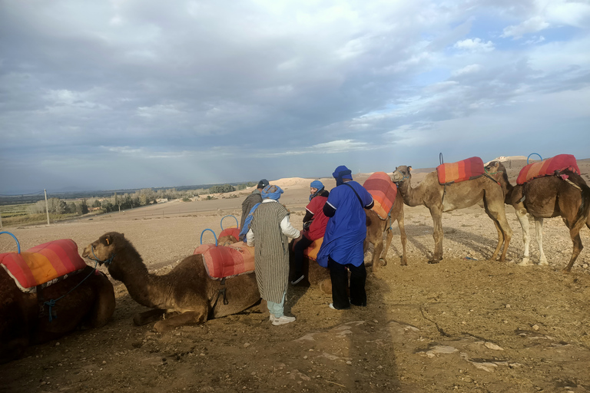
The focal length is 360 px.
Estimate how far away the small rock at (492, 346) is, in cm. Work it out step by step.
Endpoints: (483, 343), (503, 349)
Actual span ≈ 24.9 cm
Span in the image = √((503 - 483)² + (349 - 343)²) = 21 px
Depth = focal length × actual span / span in the image = 360 × 24.9 / 21 = 426.9 cm
